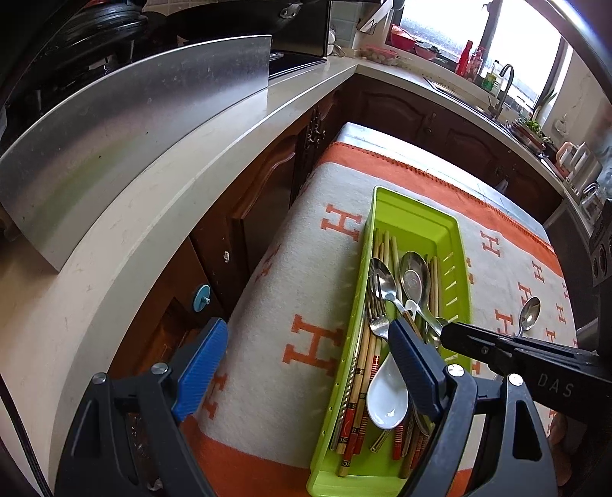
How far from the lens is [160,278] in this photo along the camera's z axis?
17.6 centimetres

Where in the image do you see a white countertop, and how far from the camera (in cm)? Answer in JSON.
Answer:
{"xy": [161, 213], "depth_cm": 12.8}

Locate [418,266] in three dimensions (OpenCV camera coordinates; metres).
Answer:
(0.123, 0.007, 0.234)

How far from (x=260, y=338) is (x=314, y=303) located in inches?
2.31

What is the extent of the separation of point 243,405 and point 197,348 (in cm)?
10.6

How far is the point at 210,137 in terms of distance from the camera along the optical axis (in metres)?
0.180

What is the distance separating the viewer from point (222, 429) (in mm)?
141

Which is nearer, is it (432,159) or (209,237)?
(209,237)

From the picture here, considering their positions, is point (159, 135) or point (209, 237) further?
point (209, 237)

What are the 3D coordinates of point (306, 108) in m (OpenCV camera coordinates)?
(0.002, -0.235, 0.312)

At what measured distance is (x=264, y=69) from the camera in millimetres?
246

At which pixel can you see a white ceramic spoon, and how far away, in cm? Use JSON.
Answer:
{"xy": [386, 398], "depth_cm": 15.8}

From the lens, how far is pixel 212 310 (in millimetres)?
311

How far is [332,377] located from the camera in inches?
7.03

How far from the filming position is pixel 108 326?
0.326ft

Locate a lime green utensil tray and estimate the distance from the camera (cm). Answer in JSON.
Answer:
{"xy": [455, 244], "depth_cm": 23.6}

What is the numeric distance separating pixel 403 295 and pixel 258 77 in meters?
0.327

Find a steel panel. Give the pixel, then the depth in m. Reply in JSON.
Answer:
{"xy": [126, 125], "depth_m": 0.111}

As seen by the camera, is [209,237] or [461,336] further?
[209,237]

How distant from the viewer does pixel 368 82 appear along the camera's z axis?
0.635 metres

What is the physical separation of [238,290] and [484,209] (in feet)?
1.607
